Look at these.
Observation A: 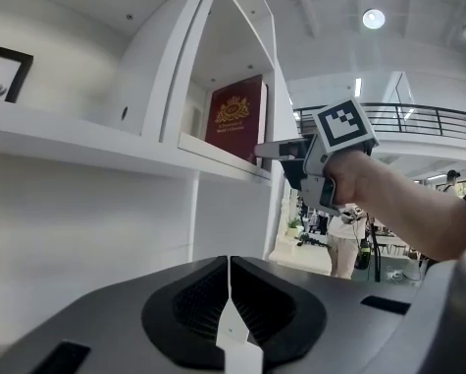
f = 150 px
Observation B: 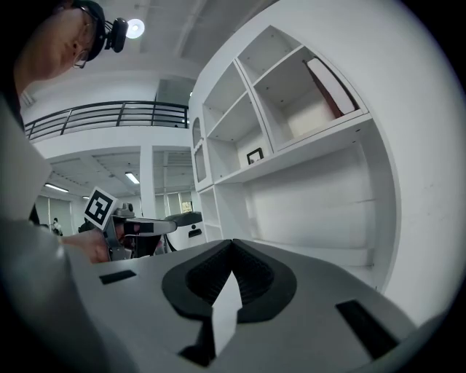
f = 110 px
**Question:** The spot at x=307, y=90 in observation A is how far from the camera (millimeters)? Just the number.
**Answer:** 3701

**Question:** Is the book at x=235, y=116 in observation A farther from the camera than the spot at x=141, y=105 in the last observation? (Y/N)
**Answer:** N.

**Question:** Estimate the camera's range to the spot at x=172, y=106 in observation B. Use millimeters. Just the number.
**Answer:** 2313

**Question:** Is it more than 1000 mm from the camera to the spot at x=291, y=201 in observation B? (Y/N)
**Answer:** N.

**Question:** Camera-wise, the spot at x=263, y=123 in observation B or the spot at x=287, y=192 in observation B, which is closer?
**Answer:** spot at x=263, y=123 in observation B

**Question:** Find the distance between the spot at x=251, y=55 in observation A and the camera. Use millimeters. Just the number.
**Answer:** 297

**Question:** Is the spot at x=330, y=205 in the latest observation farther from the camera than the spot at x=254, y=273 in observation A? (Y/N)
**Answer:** Y.

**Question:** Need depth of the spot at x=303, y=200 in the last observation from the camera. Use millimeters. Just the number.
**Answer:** 511

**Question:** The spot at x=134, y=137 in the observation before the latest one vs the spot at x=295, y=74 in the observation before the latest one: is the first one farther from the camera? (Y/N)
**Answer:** N.

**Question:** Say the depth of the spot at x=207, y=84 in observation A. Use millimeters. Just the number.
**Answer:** 424

